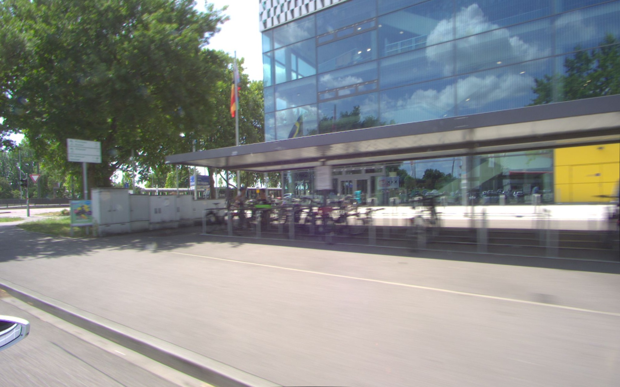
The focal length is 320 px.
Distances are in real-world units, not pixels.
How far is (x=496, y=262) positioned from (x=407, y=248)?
1872 mm

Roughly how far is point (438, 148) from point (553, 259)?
357cm

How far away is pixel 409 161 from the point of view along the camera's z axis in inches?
444

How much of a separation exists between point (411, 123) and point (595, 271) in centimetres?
390

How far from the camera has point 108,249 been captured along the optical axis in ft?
27.3

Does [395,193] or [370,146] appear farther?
[395,193]

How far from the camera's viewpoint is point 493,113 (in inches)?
224

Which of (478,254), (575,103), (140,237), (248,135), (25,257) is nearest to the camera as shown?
(575,103)

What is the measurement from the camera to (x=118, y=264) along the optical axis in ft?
21.3

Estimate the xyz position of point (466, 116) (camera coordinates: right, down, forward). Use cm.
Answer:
(288, -147, 586)

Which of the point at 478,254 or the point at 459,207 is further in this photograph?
the point at 459,207

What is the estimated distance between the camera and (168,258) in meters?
7.01

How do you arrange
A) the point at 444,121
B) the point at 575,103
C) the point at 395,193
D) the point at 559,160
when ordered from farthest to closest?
the point at 395,193 → the point at 559,160 → the point at 444,121 → the point at 575,103

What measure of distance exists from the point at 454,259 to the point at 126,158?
1292 inches

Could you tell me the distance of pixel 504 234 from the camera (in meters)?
8.97

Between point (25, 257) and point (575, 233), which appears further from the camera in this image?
point (575, 233)

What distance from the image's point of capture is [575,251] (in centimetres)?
667

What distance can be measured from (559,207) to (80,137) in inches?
933

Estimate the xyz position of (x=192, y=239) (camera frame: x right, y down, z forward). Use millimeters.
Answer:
(-3577, 1183, 9618)

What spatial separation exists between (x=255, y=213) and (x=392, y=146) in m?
5.38

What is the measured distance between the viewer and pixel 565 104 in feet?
17.0

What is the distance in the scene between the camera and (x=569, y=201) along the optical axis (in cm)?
1834

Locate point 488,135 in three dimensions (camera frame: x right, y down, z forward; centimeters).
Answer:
(383, -132, 682)
